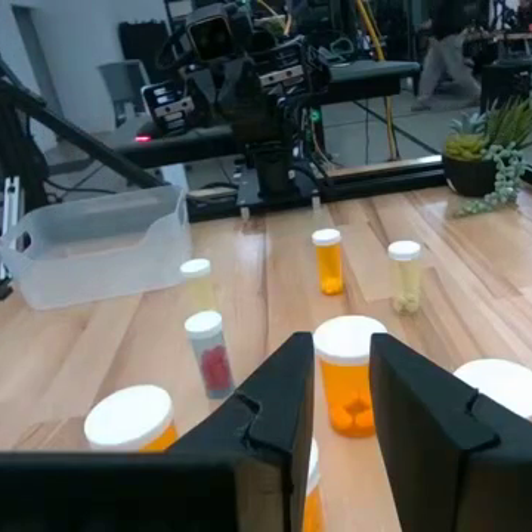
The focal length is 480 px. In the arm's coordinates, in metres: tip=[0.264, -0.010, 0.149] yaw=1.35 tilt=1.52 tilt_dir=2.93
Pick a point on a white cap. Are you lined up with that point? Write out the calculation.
White cap: pixel (129, 420)
Where the gripper would land, going straight down: below the image
Error right in the image ≈ -0.111 m
Error up in the image ≈ 0.102 m
Image right, in the arm's axes = (cos(yaw), sin(yaw)) = (cos(1.35), sin(1.35)) = (0.219, 0.976)
Image up, in the arm's axes = (-sin(yaw), cos(yaw)) = (-0.976, 0.219)
Move = error right · image right + error up · image up = -0.111 · (0.219, 0.976) + 0.102 · (-0.976, 0.219) = (-0.124, -0.086) m
Target = tip + move = (0.264, -0.010) + (-0.124, -0.086) = (0.140, -0.096) m
Distance to move = √((-0.124)² + (-0.086)²) = 0.151 m
Lined up (within 0.02 m)? 0.151 ≥ 0.02, so no
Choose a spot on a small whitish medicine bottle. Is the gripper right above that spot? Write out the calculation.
Small whitish medicine bottle: pixel (404, 250)
Where the gripper would land, going straight down: below the image
Error right in the image ≈ 0.066 m
Error up in the image ≈ 0.282 m
Image right, in the arm's axes = (cos(yaw), sin(yaw)) = (cos(1.35), sin(1.35)) = (0.219, 0.976)
Image up, in the arm's axes = (-sin(yaw), cos(yaw)) = (-0.976, 0.219)
Move = error right · image right + error up · image up = 0.066 · (0.219, 0.976) + 0.282 · (-0.976, 0.219) = (-0.261, 0.126) m
Target = tip + move = (0.264, -0.010) + (-0.261, 0.126) = (0.003, 0.116) m
Distance to move = √((-0.261)² + 0.126²) = 0.290 m
Lined up (within 0.02 m)? 0.290 ≥ 0.02, so no
